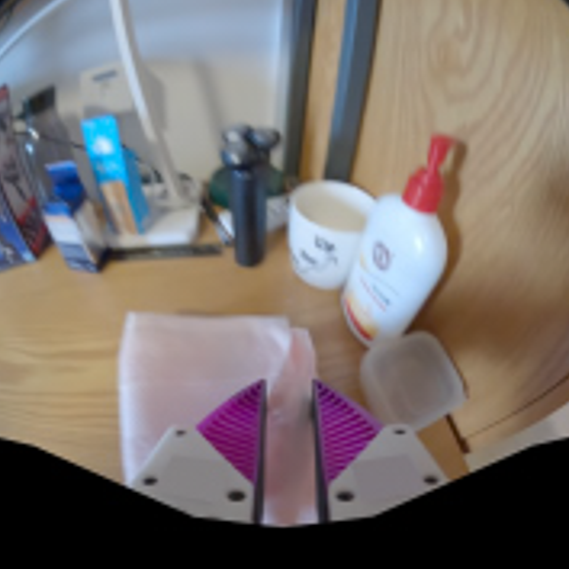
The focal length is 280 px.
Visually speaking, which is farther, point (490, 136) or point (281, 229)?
point (281, 229)

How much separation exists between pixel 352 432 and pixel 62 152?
0.42 m

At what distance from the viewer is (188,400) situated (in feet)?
0.62

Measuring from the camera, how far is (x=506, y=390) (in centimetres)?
15.6

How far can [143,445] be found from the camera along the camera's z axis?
0.16 m

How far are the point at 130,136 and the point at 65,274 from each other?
0.797 ft

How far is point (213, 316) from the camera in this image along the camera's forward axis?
291 mm

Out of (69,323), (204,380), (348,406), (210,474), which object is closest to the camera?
(210,474)

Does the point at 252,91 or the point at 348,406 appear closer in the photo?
the point at 348,406

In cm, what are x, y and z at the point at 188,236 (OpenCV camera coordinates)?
(-12.6, -6.2, 34.8)

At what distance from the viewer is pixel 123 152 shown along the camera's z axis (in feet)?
0.81

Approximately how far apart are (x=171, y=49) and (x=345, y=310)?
0.47m

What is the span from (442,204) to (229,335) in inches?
8.33

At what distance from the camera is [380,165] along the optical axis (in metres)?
0.27

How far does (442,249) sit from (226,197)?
0.31m

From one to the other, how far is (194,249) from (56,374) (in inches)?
9.53

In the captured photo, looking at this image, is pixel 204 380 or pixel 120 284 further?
pixel 120 284

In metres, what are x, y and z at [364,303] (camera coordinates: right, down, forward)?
(0.072, 0.018, 0.246)

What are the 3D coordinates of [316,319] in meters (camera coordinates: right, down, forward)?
(0.034, 0.037, 0.295)

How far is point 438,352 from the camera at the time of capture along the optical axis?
22.5cm

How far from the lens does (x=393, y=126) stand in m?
0.23

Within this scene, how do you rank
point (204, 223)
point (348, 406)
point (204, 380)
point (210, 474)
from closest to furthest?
point (210, 474) < point (348, 406) < point (204, 380) < point (204, 223)

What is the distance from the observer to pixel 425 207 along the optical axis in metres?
0.16
